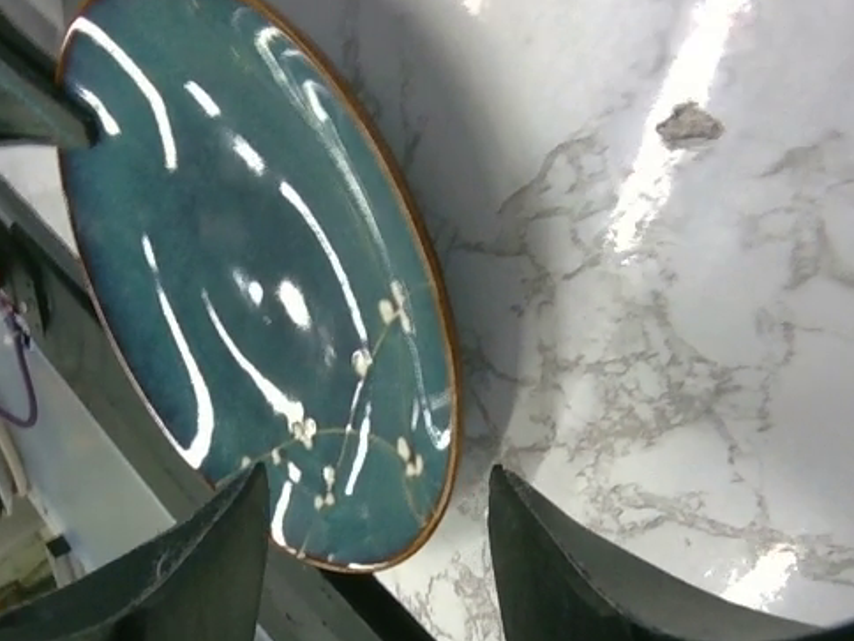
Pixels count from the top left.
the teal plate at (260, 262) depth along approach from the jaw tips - 12.3 cm
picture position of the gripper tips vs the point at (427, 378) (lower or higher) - lower
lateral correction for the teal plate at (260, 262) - left
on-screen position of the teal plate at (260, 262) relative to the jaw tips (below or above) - above
